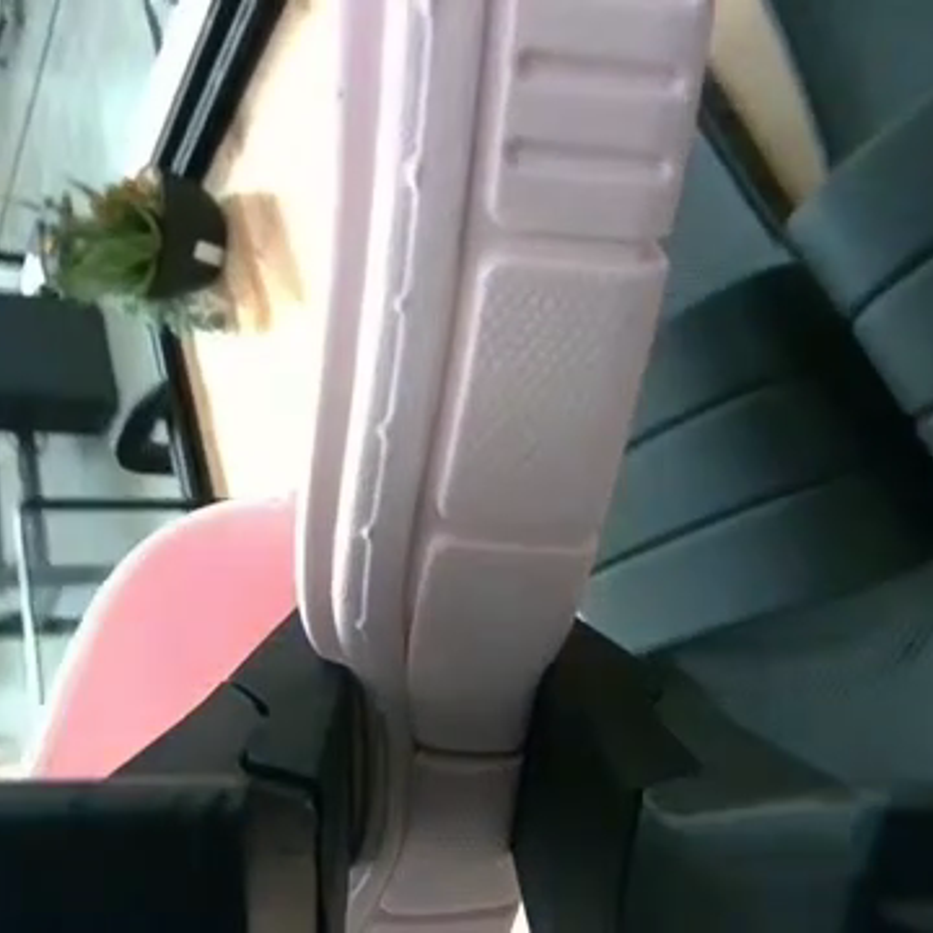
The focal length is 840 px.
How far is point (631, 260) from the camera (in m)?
0.07
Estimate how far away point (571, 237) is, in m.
0.07
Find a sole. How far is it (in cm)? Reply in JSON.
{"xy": [517, 133], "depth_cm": 6.4}
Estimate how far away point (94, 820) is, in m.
0.03
